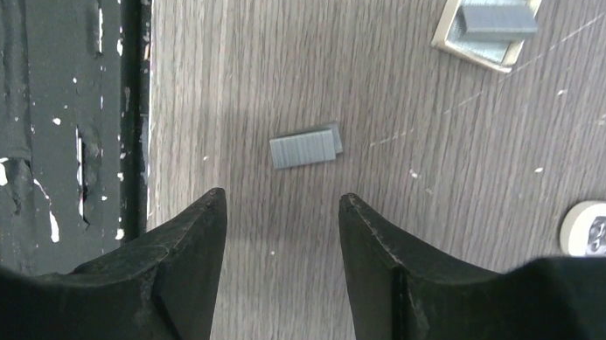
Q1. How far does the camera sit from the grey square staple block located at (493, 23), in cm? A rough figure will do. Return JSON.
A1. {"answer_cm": 14}

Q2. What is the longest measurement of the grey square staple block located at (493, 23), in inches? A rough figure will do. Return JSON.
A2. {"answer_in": 1}

